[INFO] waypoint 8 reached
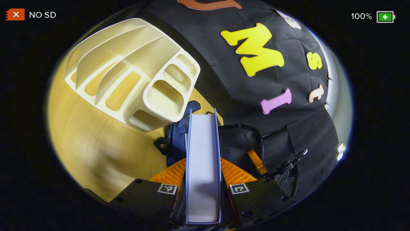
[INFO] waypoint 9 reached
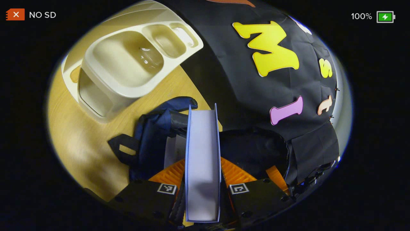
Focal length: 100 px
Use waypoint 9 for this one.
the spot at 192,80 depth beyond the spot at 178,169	13.7 inches.
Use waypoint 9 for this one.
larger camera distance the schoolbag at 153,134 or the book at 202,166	The schoolbag.
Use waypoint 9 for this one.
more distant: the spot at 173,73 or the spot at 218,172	The spot at 173,73.
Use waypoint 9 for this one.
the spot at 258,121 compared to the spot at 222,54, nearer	The spot at 222,54.
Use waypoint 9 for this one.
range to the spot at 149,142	7.1 inches.
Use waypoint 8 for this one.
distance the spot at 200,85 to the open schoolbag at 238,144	16.8 inches.
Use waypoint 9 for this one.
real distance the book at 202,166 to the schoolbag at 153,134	5.6 inches.
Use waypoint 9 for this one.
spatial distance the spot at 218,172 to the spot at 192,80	17.8 inches.
